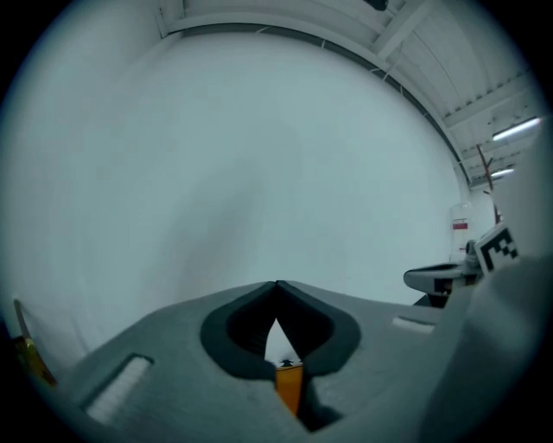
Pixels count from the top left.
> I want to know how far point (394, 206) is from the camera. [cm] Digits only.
48.1
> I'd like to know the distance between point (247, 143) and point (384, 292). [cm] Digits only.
80.0
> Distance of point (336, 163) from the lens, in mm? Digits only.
437
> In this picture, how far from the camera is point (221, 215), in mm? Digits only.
347
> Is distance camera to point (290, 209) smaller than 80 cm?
Yes
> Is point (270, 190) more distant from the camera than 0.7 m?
No
